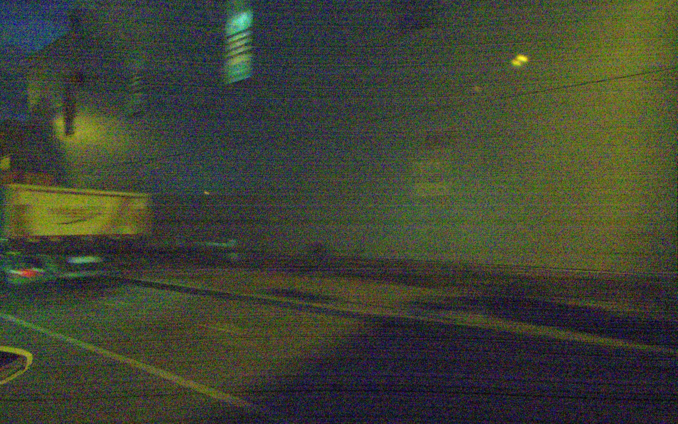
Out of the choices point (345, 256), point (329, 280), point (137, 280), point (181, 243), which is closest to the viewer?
point (329, 280)

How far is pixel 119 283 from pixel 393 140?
7927 mm

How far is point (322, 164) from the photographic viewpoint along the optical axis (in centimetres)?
1071

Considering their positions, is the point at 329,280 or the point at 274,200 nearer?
the point at 329,280

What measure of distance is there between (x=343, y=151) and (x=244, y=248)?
5.10 meters

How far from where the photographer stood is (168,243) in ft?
49.0

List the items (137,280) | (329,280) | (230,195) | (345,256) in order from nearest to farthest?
(329,280), (137,280), (345,256), (230,195)

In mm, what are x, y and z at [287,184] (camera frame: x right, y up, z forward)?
(-1714, 1085, 11445)

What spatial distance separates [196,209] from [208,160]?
1.96m

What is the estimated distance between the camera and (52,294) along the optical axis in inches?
289

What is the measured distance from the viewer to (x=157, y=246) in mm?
15186

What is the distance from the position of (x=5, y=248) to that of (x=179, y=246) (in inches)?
283

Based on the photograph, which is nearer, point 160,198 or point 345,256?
point 345,256

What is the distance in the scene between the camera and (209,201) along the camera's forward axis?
13523mm

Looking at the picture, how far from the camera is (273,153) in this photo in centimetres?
1175

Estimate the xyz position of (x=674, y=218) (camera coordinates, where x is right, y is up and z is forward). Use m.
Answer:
(3.15, 0.00, 3.25)

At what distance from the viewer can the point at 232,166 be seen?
12.8m

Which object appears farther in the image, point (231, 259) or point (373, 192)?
point (231, 259)

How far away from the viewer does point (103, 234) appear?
763cm

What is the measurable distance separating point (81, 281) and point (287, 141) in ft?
22.6

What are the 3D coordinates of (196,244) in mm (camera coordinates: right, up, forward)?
(-5748, -996, 13975)

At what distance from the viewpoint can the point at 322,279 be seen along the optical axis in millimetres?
8001

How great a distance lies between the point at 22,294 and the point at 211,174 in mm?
7035
